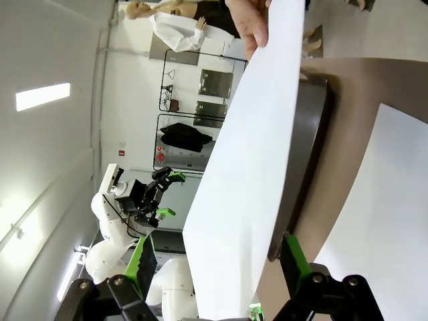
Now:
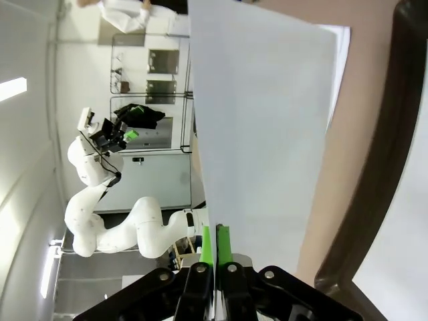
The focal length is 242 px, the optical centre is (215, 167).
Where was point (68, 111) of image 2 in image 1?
[113, 121]
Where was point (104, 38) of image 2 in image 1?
[156, 52]
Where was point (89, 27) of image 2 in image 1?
[142, 39]
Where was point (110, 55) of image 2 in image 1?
[162, 71]
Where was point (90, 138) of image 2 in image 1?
[116, 200]
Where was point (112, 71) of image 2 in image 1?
[162, 87]
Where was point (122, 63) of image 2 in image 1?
[173, 80]
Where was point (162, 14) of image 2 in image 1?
[217, 36]
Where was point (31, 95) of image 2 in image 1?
[75, 101]
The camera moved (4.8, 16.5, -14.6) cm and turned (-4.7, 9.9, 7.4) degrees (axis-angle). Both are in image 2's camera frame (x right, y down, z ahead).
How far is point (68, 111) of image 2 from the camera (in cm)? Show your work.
Match in image 1: (113, 121)
Lens distortion: too large to triangulate
Depth ≈ 373.0 cm
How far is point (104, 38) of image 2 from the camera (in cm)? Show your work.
Match in image 1: (156, 52)
Lens distortion: too large to triangulate
Depth ≈ 341.6 cm
